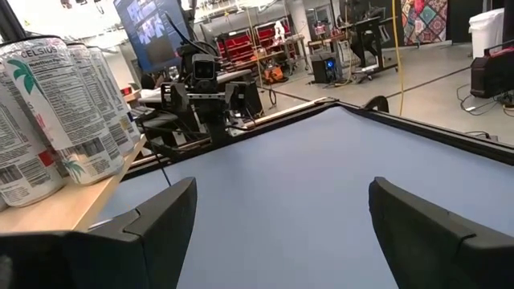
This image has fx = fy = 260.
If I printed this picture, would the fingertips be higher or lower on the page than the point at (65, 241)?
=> higher
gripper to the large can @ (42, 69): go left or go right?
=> left
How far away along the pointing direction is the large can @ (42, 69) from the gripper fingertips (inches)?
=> 6.3 inches
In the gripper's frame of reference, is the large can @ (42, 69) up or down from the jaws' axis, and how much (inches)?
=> up: 1.5 inches
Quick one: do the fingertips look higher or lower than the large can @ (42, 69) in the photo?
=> lower
